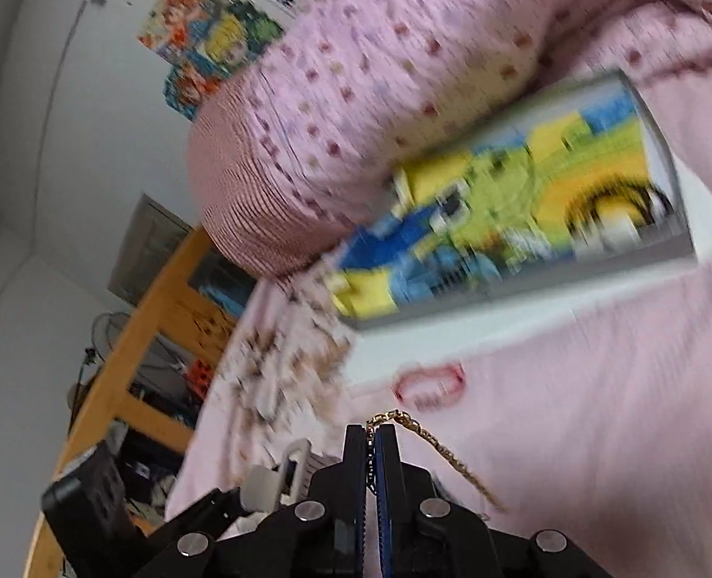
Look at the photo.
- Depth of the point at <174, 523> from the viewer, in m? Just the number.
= 0.200
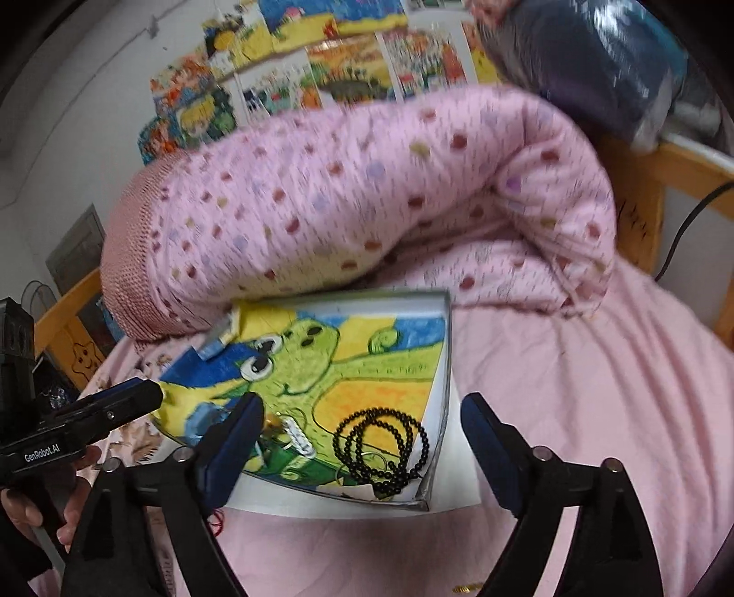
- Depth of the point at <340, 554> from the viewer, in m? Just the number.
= 0.157
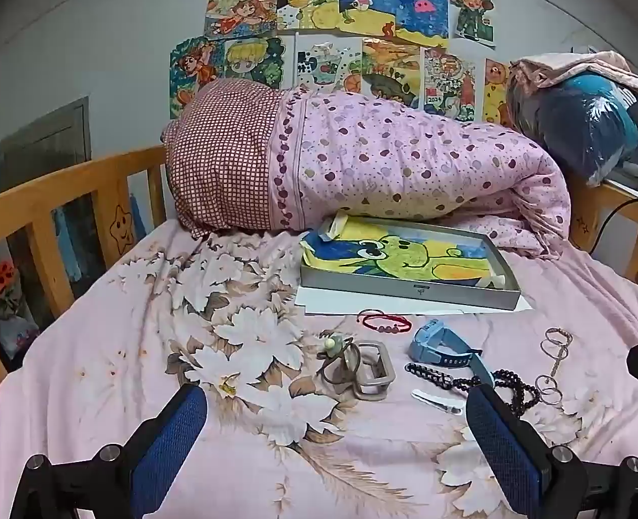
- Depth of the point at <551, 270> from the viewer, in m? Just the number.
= 0.495
